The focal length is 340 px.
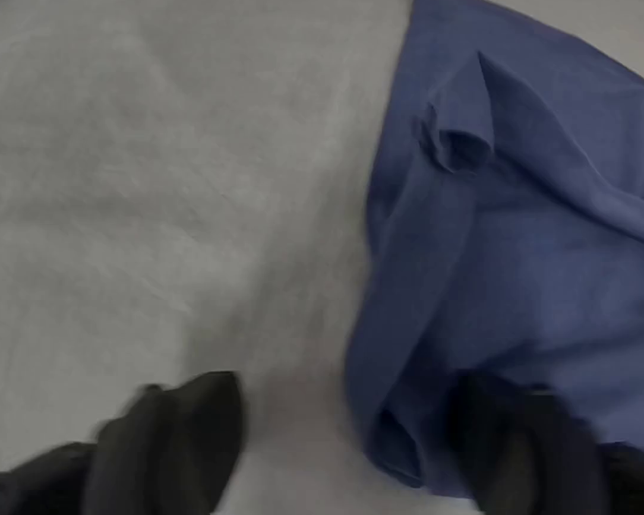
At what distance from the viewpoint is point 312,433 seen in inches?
4.36

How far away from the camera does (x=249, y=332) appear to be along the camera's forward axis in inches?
4.79

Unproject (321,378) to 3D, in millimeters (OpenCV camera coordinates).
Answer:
(-1, 44, 117)

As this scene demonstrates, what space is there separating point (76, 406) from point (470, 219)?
0.659 ft

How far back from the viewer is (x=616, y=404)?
123 millimetres

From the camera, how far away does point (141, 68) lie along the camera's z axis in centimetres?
17.5

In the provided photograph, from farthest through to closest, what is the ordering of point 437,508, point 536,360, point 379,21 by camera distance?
point 379,21 > point 536,360 > point 437,508

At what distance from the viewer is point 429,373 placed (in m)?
0.137

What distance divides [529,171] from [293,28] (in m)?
0.166

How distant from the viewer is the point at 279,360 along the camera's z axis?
0.389 feet

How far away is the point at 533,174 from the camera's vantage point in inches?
5.54

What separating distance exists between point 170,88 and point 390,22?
148mm

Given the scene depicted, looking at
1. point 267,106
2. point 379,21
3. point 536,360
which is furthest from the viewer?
point 379,21

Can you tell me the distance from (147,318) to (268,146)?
93mm

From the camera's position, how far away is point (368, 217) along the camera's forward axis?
0.136 meters

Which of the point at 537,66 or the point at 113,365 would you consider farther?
the point at 537,66

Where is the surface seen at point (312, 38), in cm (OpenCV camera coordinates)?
(-0.8, -13.4, 17.8)

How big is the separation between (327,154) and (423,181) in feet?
0.155

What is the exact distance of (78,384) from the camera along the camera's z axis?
114 millimetres

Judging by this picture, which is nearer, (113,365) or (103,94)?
(113,365)

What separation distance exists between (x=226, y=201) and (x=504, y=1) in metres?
0.286

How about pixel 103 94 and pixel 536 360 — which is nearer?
pixel 536 360

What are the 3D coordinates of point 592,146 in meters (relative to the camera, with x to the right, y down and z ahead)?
(0.159, -0.063, 0.149)
